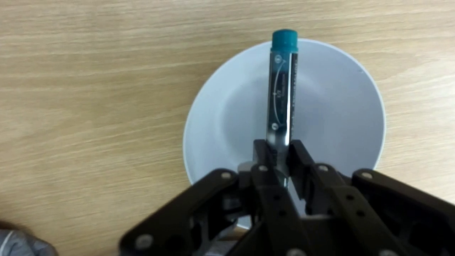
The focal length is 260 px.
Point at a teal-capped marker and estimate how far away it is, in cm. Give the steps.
Pixel: (283, 50)
Opposite edges: (268, 106), (294, 108)
Size in the image = √((294 − 268)² + (108 − 106)²) = 26 px
True size ≈ 1.5 cm
Distance = focal length × true size ÷ size in the image = 260 × 1.5 ÷ 26 = 15.0 cm
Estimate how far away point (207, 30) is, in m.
0.228
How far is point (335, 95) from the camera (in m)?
0.231
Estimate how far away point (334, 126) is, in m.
0.247
